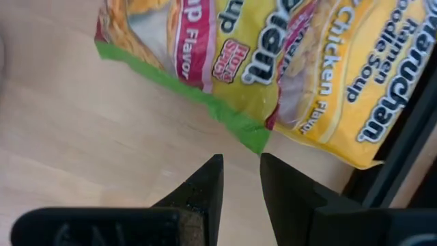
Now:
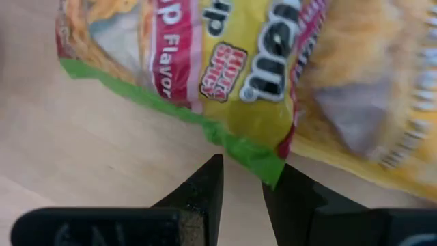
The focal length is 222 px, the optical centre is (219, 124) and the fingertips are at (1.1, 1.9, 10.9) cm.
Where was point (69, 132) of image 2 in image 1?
[80, 115]
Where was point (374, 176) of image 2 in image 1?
[297, 139]
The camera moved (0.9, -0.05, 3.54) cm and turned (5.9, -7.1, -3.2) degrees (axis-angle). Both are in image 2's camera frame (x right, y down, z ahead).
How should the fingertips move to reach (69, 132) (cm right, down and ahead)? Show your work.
Same point in image 1: (80, 115)
Lens distortion: small
Corrected for the turn = (80, 115) rotated by (-5.9, 7.1, 3.2) degrees = (116, 131)
Parallax in x = 116 - 69 = 47 px
Pixels from centre = 116 - 219 = -103 px
Depth = (focal length · move right - pixels from centre · move ahead) / parallax = (222 · 0.9 - (-103) · 3.54) / 47 = (199.8 - (-364.62)) / 47 = 564.42 / 47 = 12.0 cm
Right of the camera = (x - centre x) · depth / focal length = (69 - 219) · 12.0 / 222 = -8.1 cm
Down from the camera = (y - centre y) · depth / focal length = (132 - 124) · 12.0 / 222 = 0.4 cm
Offset = (right, down, depth) - fingertips = (-8.1, 0.4, 12.0) - (1.1, 1.9, 10.9) = (-9.2, -1.5, 1.1) cm
Would closing now pinch that exact spot? no
